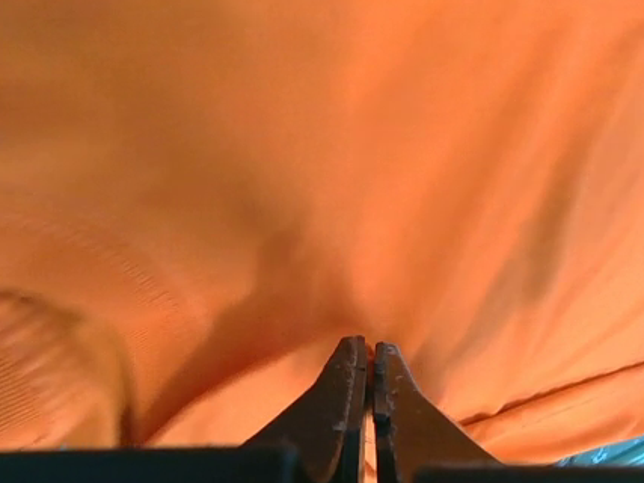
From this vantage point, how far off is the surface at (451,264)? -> 22.2 centimetres
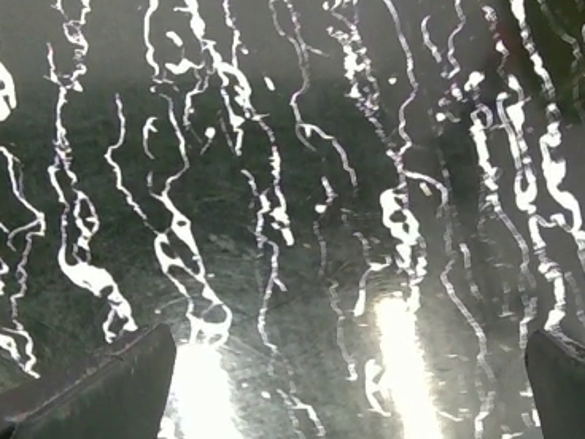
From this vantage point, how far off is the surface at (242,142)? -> 43.2 centimetres
